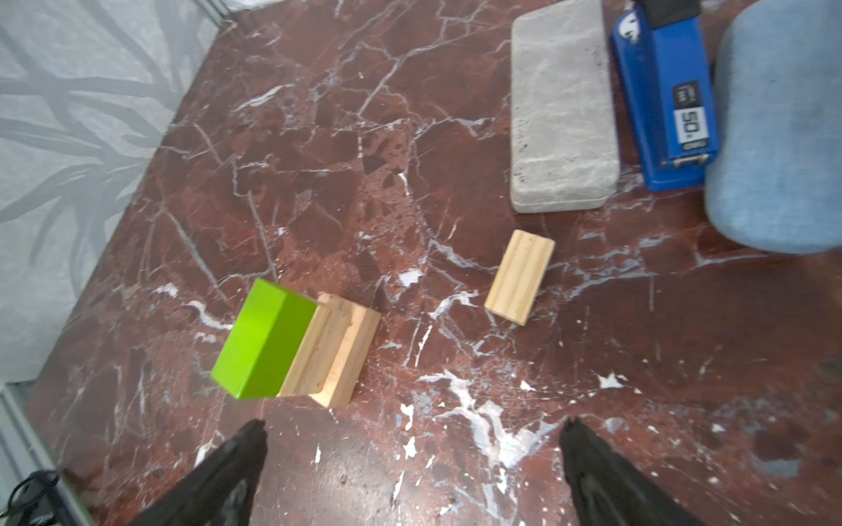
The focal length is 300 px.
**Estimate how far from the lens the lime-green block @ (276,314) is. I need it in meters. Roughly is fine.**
0.17 m

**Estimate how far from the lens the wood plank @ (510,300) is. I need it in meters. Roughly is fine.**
0.21 m

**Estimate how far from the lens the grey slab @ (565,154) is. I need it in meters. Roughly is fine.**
0.20 m

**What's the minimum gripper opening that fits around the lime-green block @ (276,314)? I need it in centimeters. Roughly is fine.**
4 cm

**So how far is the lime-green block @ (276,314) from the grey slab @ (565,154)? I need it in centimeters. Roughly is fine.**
21 cm

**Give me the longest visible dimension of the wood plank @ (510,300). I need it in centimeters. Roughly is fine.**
6 cm

